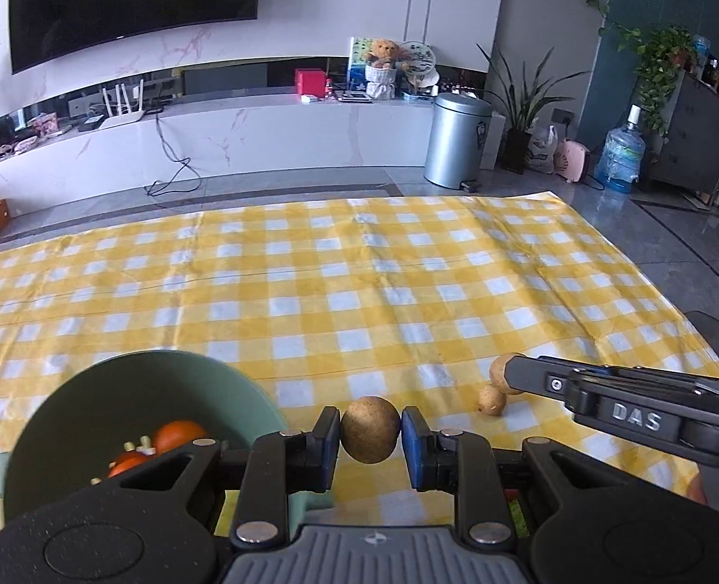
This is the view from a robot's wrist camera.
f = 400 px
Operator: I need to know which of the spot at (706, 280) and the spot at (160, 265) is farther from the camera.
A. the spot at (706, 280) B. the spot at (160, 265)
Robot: A.
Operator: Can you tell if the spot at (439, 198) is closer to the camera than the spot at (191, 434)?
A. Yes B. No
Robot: B.
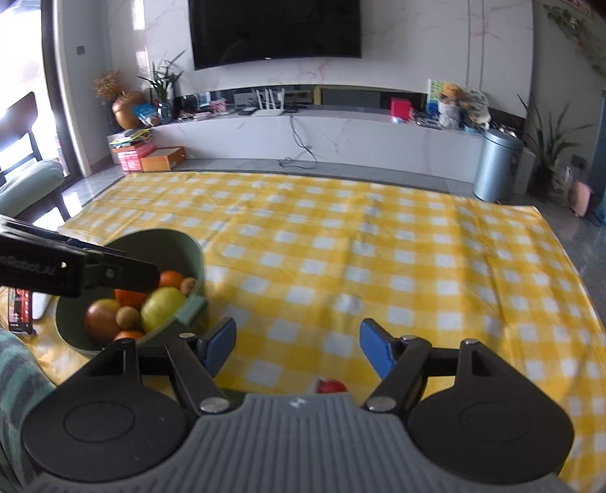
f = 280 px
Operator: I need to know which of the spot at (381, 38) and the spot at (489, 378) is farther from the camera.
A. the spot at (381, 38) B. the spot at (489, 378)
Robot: A.
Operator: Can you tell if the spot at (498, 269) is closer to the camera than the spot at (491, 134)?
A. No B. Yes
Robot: B.
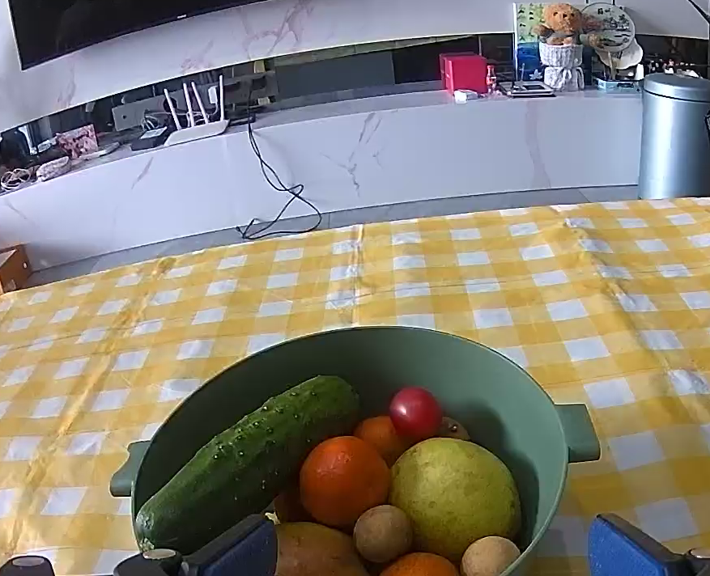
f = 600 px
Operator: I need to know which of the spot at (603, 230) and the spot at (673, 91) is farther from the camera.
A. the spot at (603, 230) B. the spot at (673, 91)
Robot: B.
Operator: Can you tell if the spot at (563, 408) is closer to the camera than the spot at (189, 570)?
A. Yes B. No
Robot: B.
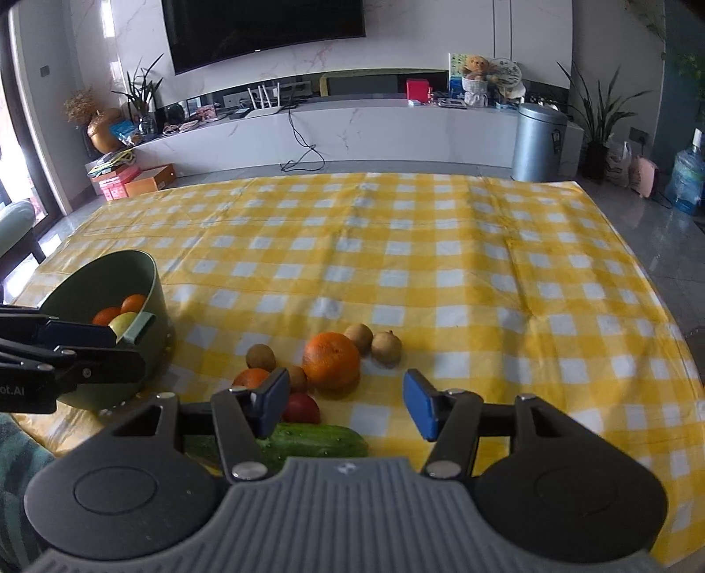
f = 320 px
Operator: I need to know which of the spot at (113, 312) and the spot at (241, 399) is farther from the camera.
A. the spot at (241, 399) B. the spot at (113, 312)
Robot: B.
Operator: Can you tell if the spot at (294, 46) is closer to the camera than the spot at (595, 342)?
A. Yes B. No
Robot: B.
